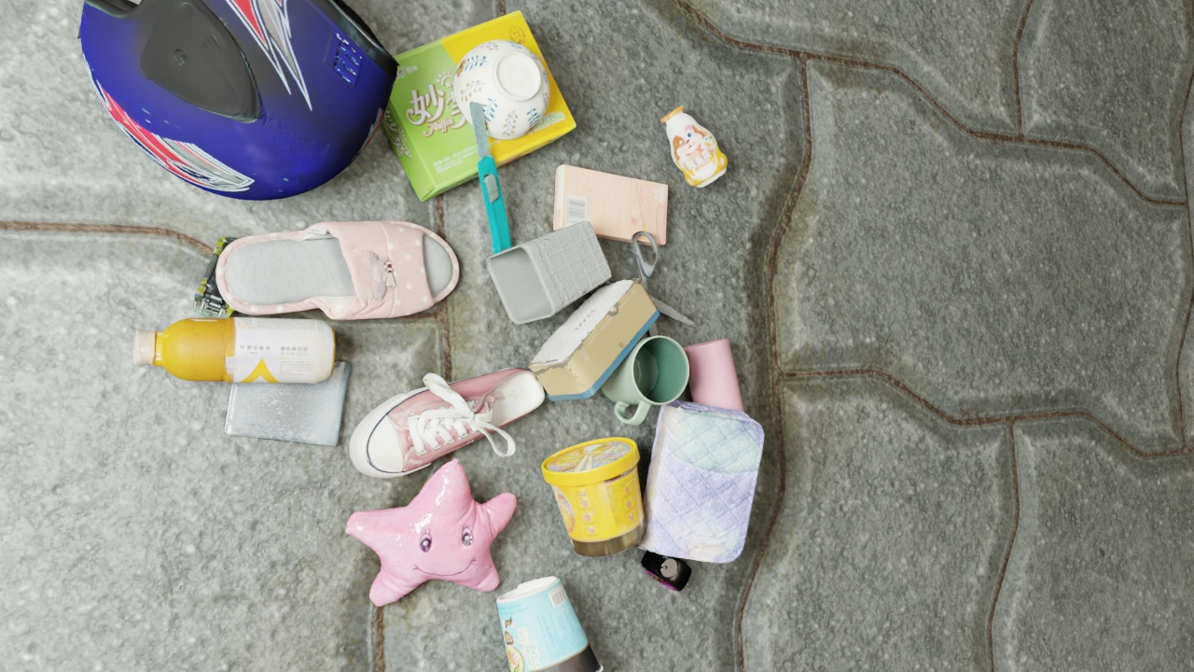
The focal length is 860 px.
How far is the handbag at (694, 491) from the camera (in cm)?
108.9
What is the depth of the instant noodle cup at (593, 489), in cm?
104.2
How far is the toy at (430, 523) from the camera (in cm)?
95.8
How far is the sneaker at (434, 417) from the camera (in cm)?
98.0
